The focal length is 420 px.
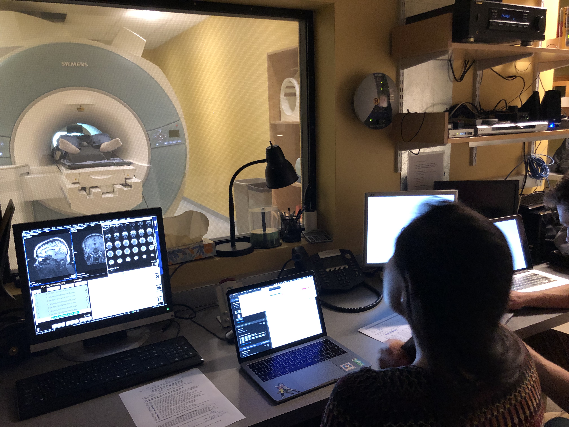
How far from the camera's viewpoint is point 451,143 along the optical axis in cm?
225

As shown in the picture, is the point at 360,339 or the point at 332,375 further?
the point at 360,339

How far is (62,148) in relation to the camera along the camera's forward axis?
62.0 inches

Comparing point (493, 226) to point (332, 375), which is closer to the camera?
point (493, 226)

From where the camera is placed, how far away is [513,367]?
32.6 inches

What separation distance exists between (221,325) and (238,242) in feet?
1.50

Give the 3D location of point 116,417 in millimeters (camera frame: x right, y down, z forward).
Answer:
(-430, 523, 1068)

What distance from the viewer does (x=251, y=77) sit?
192 cm

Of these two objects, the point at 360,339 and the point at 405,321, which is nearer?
the point at 405,321

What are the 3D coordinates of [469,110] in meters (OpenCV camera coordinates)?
(1.02, -0.56, 2.29)

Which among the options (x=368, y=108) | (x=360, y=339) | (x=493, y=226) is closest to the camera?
(x=493, y=226)

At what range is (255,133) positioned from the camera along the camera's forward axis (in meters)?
1.98

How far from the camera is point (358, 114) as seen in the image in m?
1.92

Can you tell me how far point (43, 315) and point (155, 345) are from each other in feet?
1.15

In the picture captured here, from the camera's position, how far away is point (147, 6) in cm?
162

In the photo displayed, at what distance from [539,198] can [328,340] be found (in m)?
1.68

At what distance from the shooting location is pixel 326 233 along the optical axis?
6.81ft

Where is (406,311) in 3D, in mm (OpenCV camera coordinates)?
(252, 202, 861)

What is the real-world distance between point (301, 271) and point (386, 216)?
0.47 meters

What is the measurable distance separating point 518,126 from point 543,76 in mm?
972

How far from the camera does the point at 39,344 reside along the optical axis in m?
1.27

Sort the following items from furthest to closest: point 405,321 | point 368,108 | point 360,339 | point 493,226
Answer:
point 368,108, point 360,339, point 405,321, point 493,226

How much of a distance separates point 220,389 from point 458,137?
145cm
